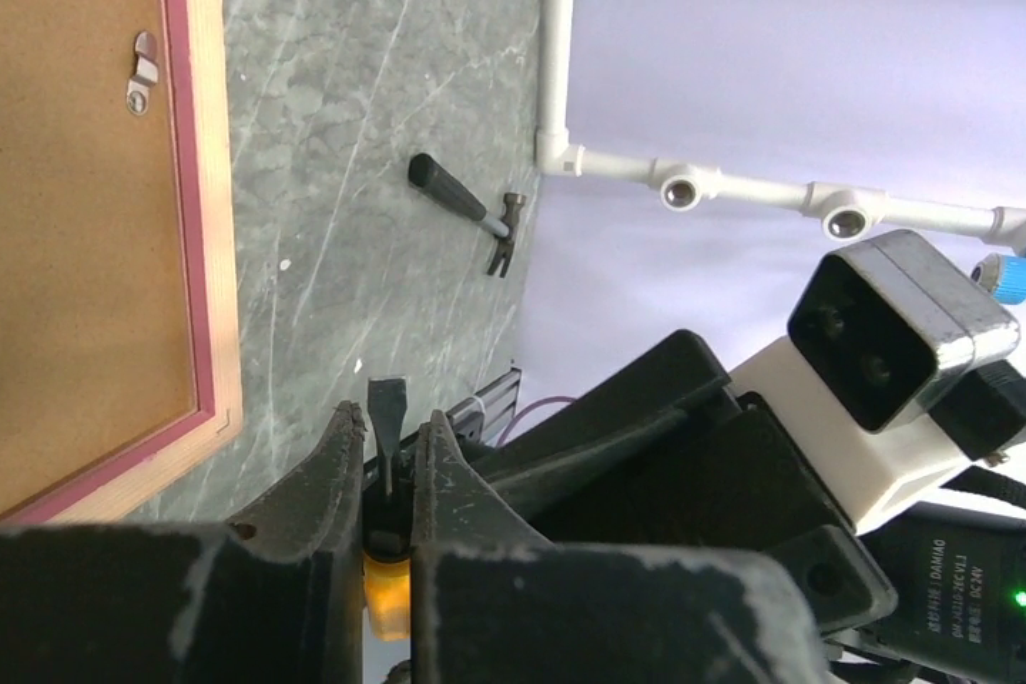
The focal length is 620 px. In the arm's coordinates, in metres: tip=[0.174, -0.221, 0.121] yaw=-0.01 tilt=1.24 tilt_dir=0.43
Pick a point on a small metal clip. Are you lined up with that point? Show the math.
Small metal clip: pixel (146, 79)
Spot straight below the gripper: (91, 346)
Offset right in the image ~ 0.036 m
Offset up in the image ~ 0.071 m
Image right, in the arm's axes = (cos(yaw), sin(yaw)) = (cos(-0.01), sin(-0.01)) = (1.000, -0.010)
Image up, in the arm's axes = (-sin(yaw), cos(yaw)) = (0.010, 1.000)
Move = offset right * image right + offset up * image up = 0.036 * (1.000, -0.010) + 0.071 * (0.010, 1.000) = (0.037, 0.071) m
New position = tip + move = (0.174, -0.221) + (0.037, 0.071) = (0.211, -0.150) m
Length of the move = sqrt(0.037**2 + 0.071**2) = 0.080 m
Lined up (within 0.02 m)? 0.080 >= 0.02, so no
